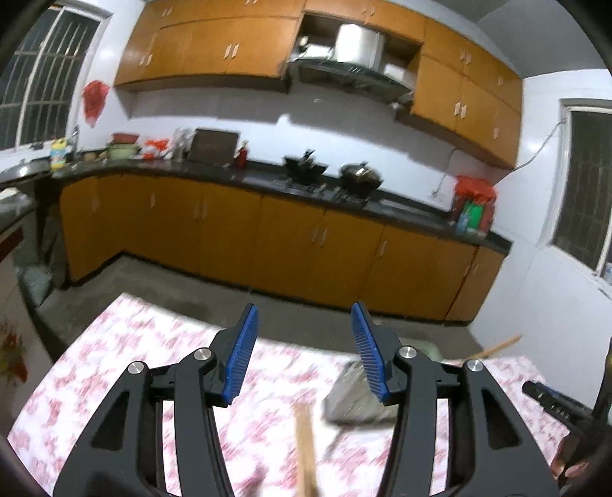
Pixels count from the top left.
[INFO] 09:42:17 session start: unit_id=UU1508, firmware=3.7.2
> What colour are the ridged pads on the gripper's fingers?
Blue.
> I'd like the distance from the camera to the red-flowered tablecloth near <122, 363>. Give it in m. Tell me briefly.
Close to 0.27 m.
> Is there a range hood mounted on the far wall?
Yes, there is.
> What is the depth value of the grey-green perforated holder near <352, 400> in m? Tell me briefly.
Around 0.26 m.
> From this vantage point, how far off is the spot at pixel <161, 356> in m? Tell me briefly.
Depth: 0.32 m.
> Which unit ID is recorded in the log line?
The recorded unit ID is UU1508.
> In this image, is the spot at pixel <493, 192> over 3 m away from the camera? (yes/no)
No
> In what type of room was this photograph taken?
The photograph was taken in a kitchen.
